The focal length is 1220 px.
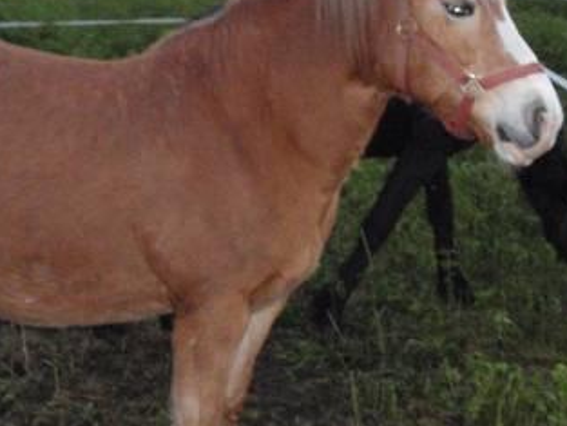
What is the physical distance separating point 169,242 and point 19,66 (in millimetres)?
747

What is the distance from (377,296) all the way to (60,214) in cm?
286

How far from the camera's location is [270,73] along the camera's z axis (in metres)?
3.42

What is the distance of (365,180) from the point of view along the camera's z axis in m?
7.97

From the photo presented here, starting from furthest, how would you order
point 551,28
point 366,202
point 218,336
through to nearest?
1. point 551,28
2. point 366,202
3. point 218,336

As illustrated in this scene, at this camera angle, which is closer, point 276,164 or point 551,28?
point 276,164

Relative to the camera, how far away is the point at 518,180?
6.33m

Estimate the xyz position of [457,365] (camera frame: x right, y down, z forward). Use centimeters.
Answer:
(74, 65, 519)

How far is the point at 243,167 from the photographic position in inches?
133

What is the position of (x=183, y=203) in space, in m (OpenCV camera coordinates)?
(-0.27, -0.03, 3.33)

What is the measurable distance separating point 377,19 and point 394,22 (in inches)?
1.8

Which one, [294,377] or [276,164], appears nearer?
[276,164]

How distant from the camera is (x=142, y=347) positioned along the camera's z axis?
17.7 ft

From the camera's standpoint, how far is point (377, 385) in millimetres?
4841

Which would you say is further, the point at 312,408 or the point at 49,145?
the point at 312,408

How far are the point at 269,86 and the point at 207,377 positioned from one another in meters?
0.83

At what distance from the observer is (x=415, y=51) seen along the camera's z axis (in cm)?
321

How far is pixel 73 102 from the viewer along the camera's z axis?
3482 mm

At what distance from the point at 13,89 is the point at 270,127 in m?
0.77

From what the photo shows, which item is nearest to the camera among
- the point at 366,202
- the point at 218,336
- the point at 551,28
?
the point at 218,336

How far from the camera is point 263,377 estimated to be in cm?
514

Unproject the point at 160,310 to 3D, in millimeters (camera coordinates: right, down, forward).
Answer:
(-357, 283, 3535)

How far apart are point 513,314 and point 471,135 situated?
267cm
